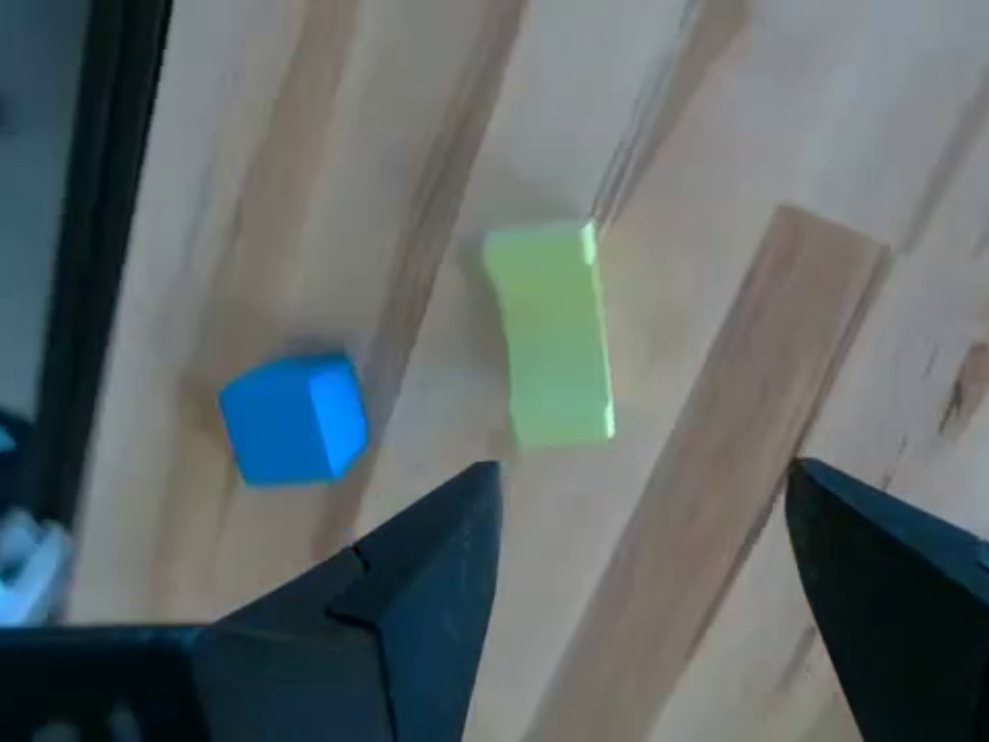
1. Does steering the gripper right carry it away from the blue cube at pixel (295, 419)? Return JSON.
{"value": true}
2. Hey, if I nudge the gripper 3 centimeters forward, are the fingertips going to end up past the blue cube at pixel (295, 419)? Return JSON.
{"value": false}
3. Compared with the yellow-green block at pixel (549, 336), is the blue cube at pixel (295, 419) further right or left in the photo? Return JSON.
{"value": "left"}
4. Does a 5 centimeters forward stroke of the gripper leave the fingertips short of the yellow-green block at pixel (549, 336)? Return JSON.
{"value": true}
